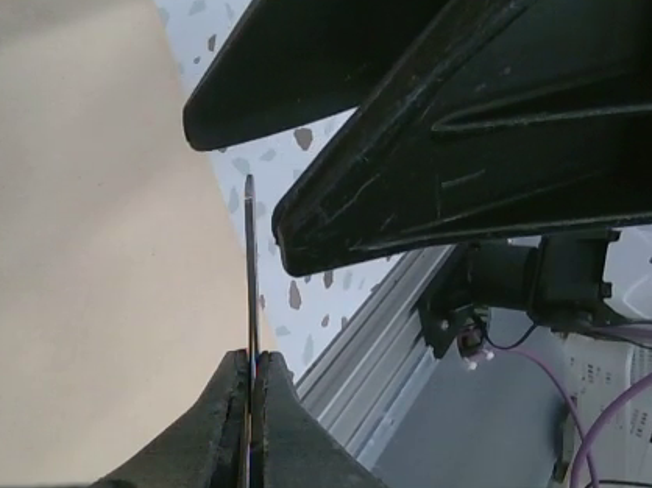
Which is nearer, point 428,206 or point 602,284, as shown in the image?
point 428,206

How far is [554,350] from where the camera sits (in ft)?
2.865

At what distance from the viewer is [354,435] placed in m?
0.465

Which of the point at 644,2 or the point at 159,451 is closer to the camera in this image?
the point at 159,451

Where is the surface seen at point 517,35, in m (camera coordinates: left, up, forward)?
(-0.033, 0.036, 0.106)

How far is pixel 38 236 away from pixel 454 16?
19.7 cm

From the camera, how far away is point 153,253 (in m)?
0.289

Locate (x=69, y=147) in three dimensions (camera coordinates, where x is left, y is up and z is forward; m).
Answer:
(0.107, 0.040, 0.247)

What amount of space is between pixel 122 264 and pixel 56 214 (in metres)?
0.040

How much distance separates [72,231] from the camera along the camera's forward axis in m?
0.251

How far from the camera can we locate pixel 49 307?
24.5 cm

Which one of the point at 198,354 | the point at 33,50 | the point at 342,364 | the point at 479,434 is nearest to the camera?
the point at 33,50

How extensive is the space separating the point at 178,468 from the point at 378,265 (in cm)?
40.8

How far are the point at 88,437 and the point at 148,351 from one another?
1.87 inches

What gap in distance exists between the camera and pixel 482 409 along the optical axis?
682 mm

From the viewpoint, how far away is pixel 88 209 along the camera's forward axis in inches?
10.11

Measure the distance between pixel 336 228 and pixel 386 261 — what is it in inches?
15.00

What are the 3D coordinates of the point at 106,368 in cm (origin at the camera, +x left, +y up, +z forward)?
(10.0, -5.7, 27.0)

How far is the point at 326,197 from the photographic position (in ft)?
0.352

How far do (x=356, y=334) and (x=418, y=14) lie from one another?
0.317m

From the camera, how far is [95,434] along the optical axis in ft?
0.875

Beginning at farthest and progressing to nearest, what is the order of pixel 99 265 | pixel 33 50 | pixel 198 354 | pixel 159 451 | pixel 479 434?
pixel 479 434, pixel 198 354, pixel 99 265, pixel 33 50, pixel 159 451

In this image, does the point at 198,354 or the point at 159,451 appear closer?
the point at 159,451
